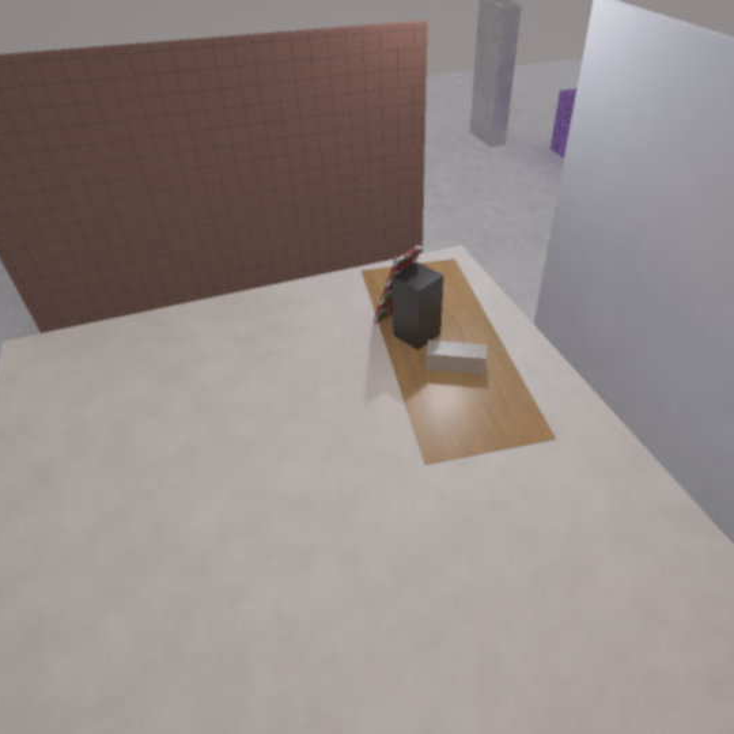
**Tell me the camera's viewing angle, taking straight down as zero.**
48 deg

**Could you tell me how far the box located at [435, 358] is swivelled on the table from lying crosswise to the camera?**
10 deg

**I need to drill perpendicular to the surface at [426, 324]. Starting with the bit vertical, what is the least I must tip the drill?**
90 deg

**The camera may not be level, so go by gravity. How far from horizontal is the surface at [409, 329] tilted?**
90 deg

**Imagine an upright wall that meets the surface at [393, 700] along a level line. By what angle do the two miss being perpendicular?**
0 deg

